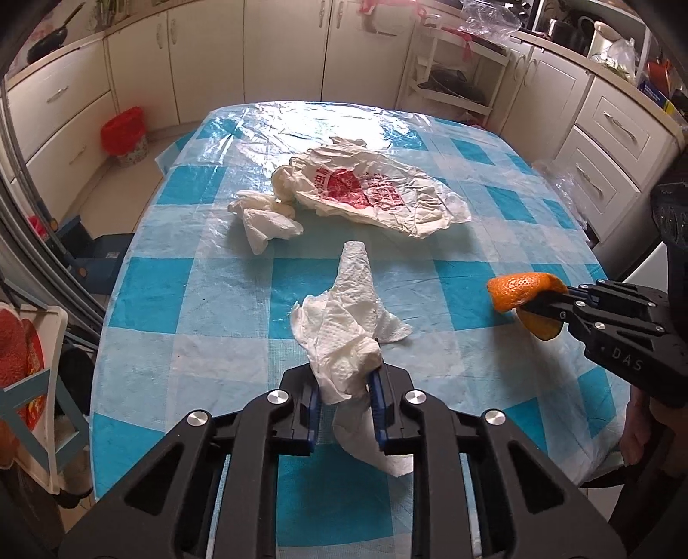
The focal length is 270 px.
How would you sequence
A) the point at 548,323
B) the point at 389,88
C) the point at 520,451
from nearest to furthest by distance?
the point at 520,451 → the point at 548,323 → the point at 389,88

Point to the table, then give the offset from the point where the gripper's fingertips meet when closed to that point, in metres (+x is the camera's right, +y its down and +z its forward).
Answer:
(473,267), offset (0.101, -0.044, 0.055)

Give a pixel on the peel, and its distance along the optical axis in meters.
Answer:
[516,288], 0.137 meters

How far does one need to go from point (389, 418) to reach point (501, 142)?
482 millimetres

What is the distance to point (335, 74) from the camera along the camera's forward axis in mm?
932

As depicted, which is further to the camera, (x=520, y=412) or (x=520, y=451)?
(x=520, y=412)

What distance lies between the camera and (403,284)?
6.63 inches

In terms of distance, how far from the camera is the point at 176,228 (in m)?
0.17

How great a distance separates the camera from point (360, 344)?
9.4 centimetres

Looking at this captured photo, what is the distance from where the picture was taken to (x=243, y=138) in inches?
9.85

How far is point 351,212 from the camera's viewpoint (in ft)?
0.56

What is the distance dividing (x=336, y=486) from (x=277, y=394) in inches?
2.58

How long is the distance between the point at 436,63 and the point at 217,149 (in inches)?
45.41

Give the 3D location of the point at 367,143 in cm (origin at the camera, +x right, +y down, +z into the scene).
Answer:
(2.9, -15.5, 27.2)

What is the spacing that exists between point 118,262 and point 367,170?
0.77 meters

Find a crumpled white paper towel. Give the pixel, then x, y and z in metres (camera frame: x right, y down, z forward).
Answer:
(344, 318), at (0.001, 0.015, 0.102)

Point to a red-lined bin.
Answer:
(123, 131)

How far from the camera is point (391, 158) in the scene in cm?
25.9

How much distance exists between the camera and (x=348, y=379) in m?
0.09

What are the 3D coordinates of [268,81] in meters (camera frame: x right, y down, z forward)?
(-0.335, -0.901, 0.926)

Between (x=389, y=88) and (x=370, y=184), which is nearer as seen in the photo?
(x=370, y=184)
